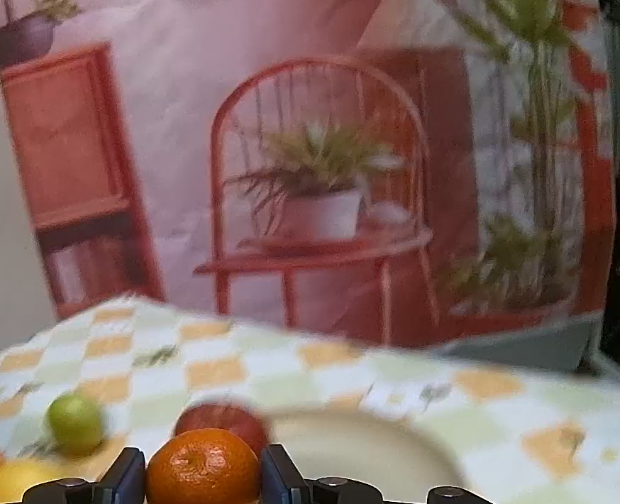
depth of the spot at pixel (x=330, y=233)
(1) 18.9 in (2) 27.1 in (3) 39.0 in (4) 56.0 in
3
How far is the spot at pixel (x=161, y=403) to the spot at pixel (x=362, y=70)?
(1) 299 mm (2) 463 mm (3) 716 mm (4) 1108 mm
3
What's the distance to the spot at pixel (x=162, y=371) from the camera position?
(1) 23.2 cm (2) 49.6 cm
2
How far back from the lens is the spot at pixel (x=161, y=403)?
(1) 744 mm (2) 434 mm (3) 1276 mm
2
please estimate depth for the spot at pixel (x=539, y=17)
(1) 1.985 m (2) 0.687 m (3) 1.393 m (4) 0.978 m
4
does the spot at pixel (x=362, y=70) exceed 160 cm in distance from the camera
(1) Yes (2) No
2
